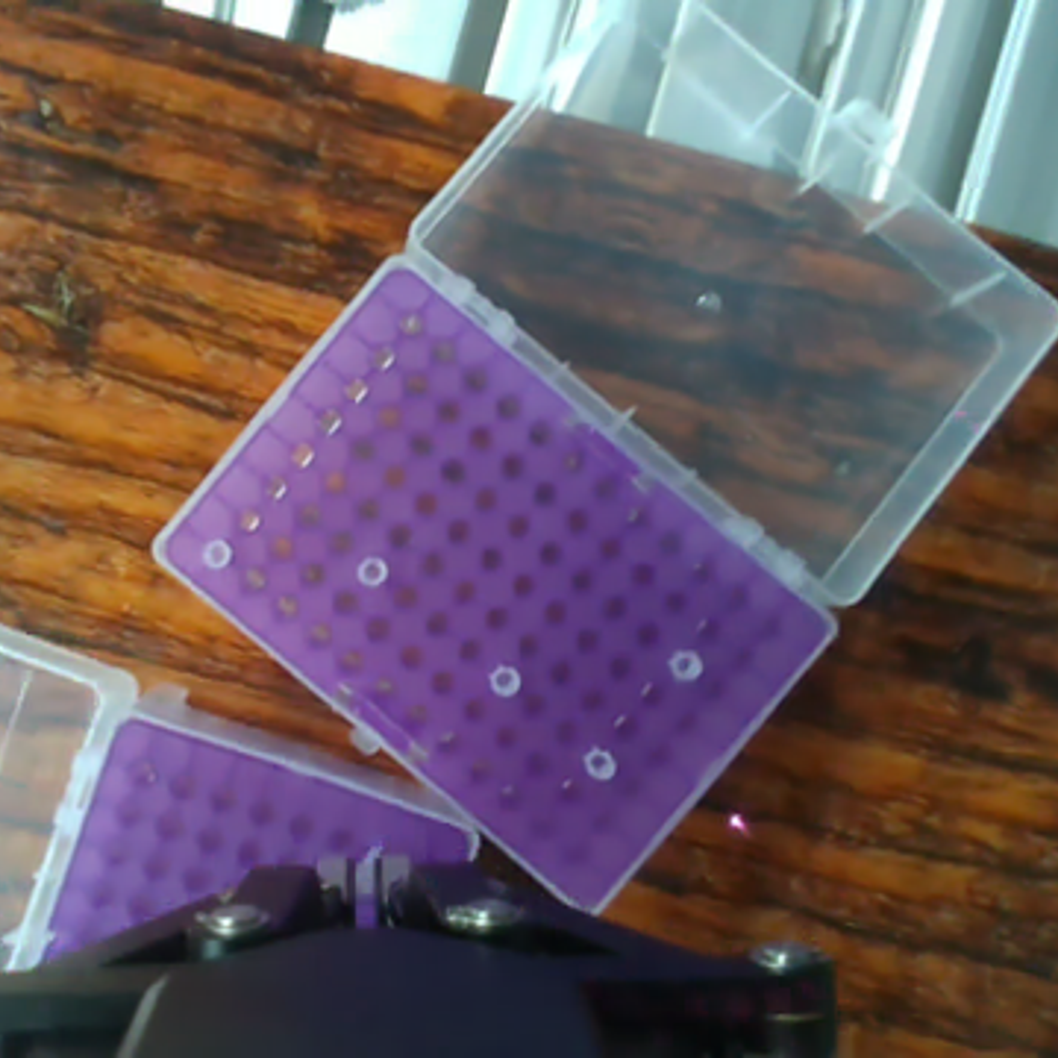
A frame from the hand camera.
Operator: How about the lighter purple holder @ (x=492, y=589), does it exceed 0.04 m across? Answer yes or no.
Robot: yes
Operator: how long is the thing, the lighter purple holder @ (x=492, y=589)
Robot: 0.121 m
